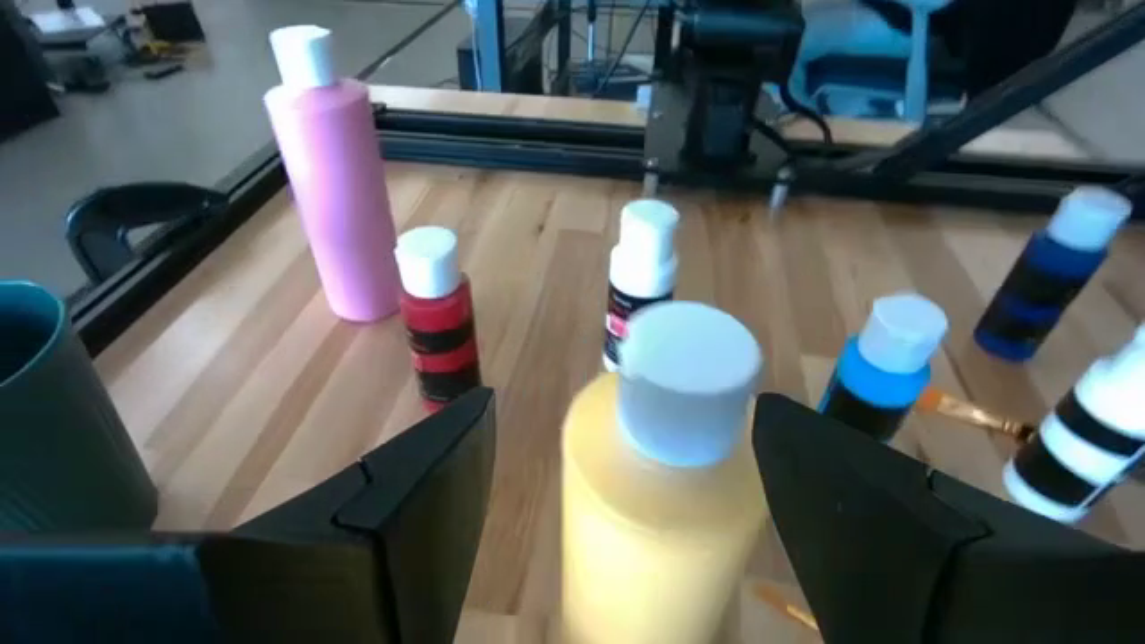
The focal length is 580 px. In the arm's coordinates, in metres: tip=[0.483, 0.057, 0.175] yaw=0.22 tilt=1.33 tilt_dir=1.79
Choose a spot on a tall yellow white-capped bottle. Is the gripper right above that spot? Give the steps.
Tall yellow white-capped bottle: at (653, 457)
Where the gripper would land: (628, 444)
Offset right in the image ≈ 0.006 m
Offset up in the image ≈ 0.003 m
Image right, in the arm's axes = (cos(yaw), sin(yaw)) = (cos(0.22), sin(0.22)) = (0.976, 0.218)
Image up, in the arm's axes = (-sin(yaw), cos(yaw)) = (-0.218, 0.976)
Move = offset right × image right + offset up × image up = 0.006 × (0.976, 0.218) + 0.003 × (-0.218, 0.976) = (0.005, 0.004) m
Target = tip + move = (0.483, 0.057) + (0.005, 0.004) = (0.488, 0.061) m
Distance to move = √(0.005² + 0.004²) = 0.006 m
Lined up (within 0.02 m)? 0.006 < 0.02, so yes
